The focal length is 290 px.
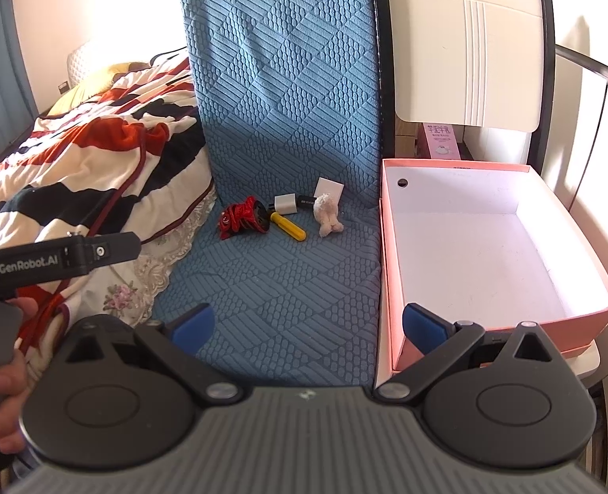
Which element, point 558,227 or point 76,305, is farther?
point 558,227

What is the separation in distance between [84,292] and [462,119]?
66.0cm

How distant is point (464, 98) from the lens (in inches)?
15.74

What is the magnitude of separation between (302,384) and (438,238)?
33.7 cm

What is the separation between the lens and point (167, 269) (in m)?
0.496

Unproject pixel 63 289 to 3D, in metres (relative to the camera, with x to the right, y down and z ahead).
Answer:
(-0.323, 0.062, 0.292)

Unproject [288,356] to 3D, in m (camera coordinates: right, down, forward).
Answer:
(-0.021, 0.144, 0.366)

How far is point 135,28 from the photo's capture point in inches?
44.06

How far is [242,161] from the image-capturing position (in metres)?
0.575

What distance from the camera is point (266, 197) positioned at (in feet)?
2.027

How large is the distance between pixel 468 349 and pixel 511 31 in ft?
1.789

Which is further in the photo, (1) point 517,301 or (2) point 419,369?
(1) point 517,301

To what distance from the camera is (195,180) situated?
0.551 m

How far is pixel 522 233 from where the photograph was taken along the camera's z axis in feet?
1.487

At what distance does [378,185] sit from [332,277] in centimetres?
20.4

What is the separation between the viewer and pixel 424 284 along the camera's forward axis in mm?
419

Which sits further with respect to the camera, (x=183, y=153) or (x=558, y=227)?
(x=183, y=153)

